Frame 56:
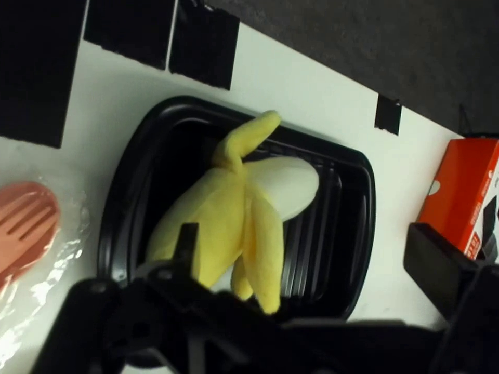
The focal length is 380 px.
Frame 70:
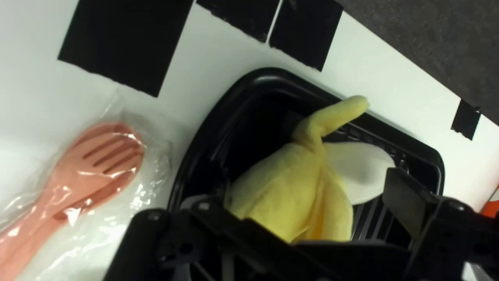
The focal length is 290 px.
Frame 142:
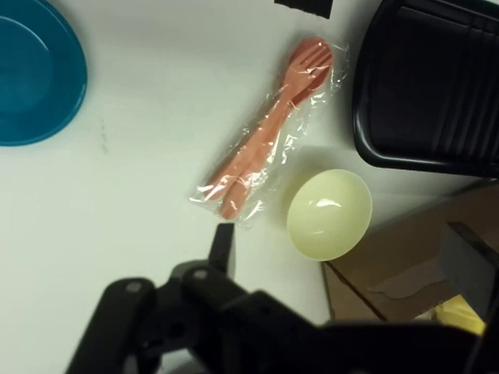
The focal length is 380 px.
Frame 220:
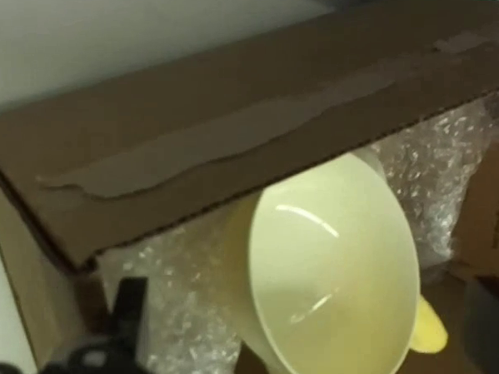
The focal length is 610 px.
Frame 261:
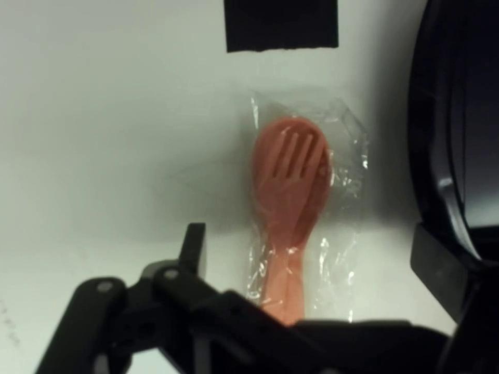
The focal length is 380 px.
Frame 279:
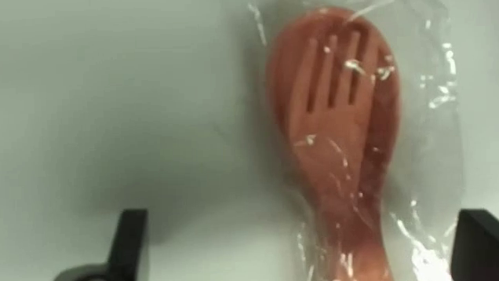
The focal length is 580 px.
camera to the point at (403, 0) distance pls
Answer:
17.4 centimeters
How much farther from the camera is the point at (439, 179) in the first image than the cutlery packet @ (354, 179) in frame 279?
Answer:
31.0 centimeters
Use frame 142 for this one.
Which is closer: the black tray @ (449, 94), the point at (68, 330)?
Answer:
The point at (68, 330)
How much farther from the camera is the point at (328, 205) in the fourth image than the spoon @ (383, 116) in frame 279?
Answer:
6.5 centimeters
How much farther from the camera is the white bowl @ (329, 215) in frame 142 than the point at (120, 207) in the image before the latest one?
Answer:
19.1 centimeters
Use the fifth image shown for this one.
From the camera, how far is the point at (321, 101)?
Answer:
17.7 centimeters
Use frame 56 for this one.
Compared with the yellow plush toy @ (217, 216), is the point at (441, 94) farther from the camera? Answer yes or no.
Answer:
Yes
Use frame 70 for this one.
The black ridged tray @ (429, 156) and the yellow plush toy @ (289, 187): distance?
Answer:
16.4 centimeters
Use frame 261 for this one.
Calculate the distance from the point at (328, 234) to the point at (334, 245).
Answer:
0.6 centimeters
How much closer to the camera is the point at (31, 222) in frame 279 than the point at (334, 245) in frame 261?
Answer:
2.6 centimeters
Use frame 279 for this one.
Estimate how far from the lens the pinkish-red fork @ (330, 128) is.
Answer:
16.9 centimeters
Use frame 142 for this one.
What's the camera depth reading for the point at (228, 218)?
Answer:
32.8 centimeters
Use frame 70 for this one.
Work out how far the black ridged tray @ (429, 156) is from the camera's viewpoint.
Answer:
24.9 centimeters
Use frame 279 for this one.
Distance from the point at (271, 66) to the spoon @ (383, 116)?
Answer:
3.6 centimeters
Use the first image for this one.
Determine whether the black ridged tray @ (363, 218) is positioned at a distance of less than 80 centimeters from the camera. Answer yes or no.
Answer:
Yes
